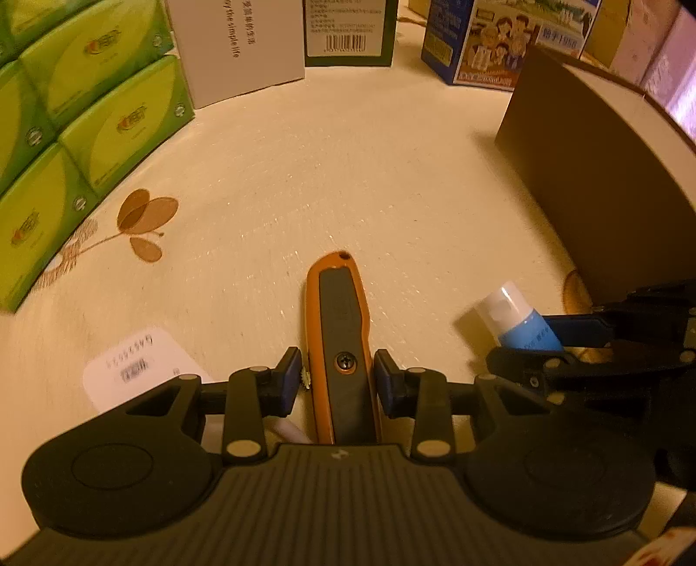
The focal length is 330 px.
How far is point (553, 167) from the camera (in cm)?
21.3
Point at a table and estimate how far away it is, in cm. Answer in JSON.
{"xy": [348, 173], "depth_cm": 24.9}
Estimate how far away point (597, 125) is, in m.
0.15
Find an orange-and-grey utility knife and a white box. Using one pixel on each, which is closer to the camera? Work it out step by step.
Orange-and-grey utility knife: at (342, 330), depth ~ 15.2 cm
White box: at (244, 47), depth ~ 26.5 cm
Depths: 15.2 < 26.5
Closer to the camera: orange-and-grey utility knife
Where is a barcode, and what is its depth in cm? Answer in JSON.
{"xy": [346, 43], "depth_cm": 32.6}
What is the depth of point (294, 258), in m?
0.21
